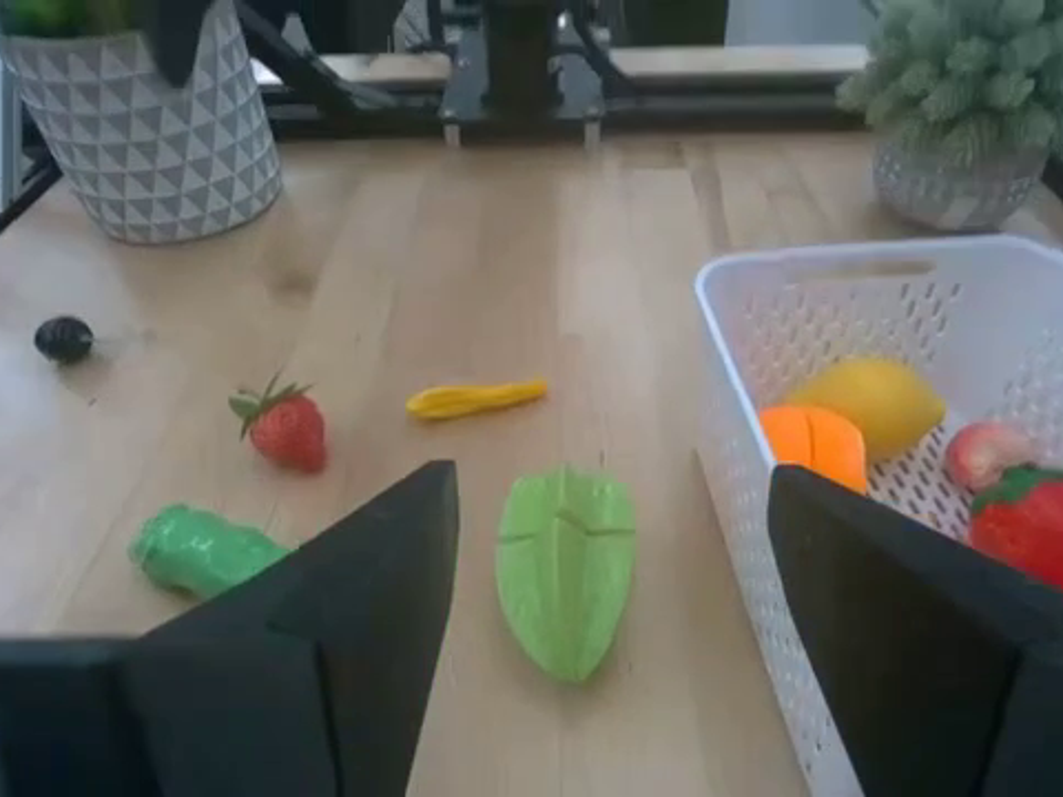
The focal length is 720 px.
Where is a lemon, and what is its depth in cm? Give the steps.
Pixel: (869, 388)
Edge pixels: (827, 370), (922, 435)
Size in pixels = √((922 − 827)² + (435 − 370)²) = 115 px
Actual size ≈ 4.5 cm
Distance = focal length × actual size ÷ size in pixels = 720 × 4.5 ÷ 115 = 28.2 cm
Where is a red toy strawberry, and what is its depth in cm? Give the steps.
Pixel: (284, 421)
Edge pixels: (265, 390), (303, 471)
Size in pixels = √((303 − 265)² + (471 − 390)²) = 89 px
Actual size ≈ 3.8 cm
Distance = focal length × actual size ÷ size in pixels = 720 × 3.8 ÷ 89 = 30.7 cm
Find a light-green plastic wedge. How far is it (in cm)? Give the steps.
Pixel: (570, 516)
Edge pixels: (546, 670), (578, 474)
Size in pixels = √((578 − 546)² + (670 − 474)²) = 199 px
Actual size ≈ 6.9 cm
Distance = focal length × actual size ÷ size in pixels = 720 × 6.9 ÷ 199 = 25.0 cm
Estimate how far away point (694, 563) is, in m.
0.283
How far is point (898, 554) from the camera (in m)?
0.078
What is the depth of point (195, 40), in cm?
26.4
